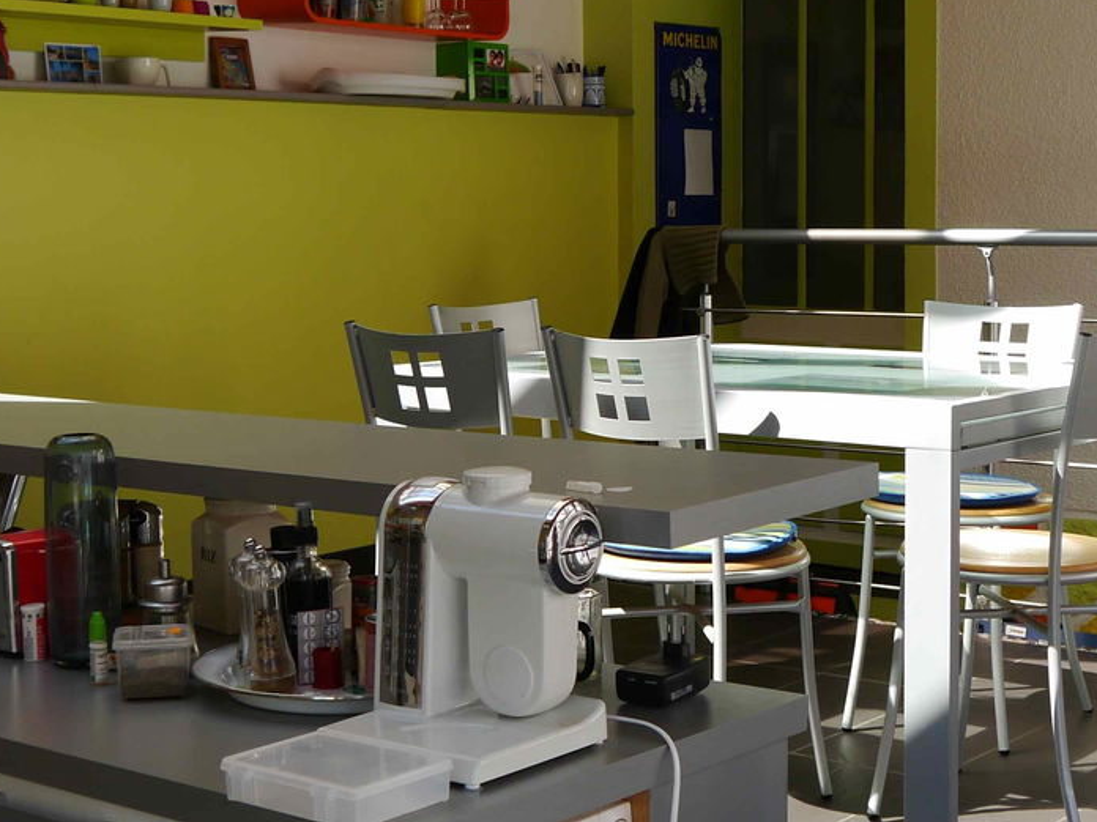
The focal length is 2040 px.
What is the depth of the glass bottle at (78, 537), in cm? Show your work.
Edges: (78, 433), (88, 667)
Real span ≈ 27.9 cm
Span in the image = sqrt((88 - 78)^2 + (667 - 433)^2) = 234 px
Distance = focal length * real span / span in the image = 2040 * 27.9 / 234 = 243.2 cm
